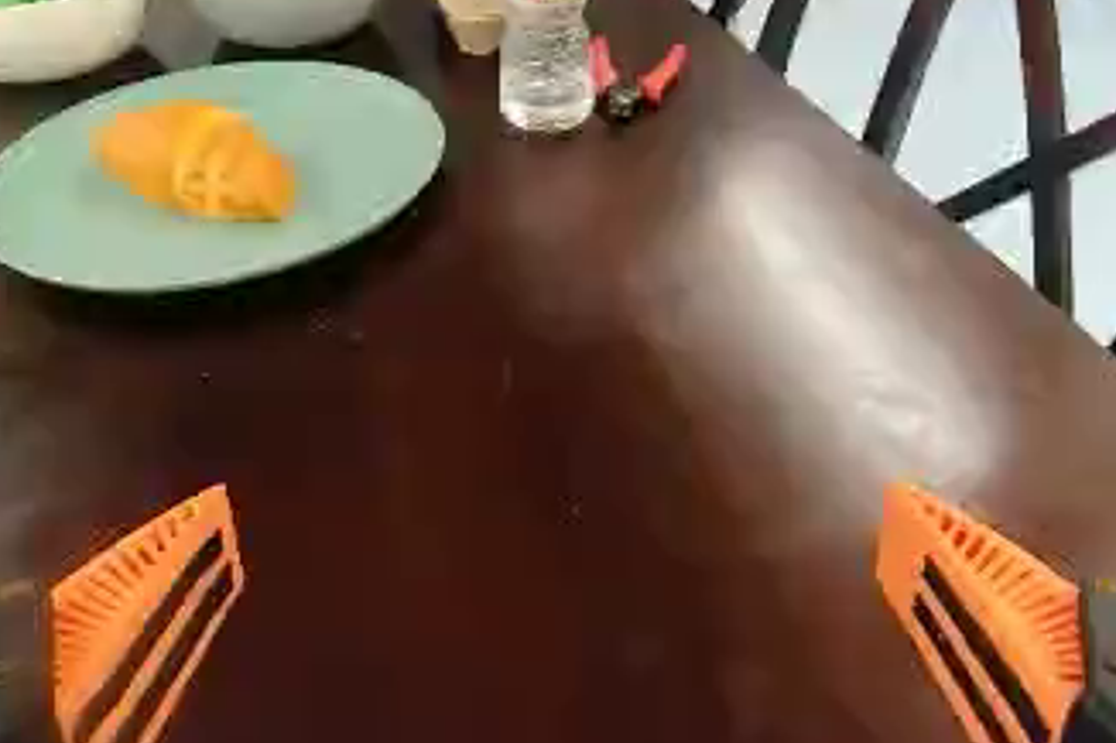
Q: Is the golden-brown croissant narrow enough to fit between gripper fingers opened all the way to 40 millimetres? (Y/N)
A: N
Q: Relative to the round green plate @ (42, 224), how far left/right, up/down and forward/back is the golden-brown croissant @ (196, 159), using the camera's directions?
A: right: 86 millimetres / up: 33 millimetres / back: 7 millimetres
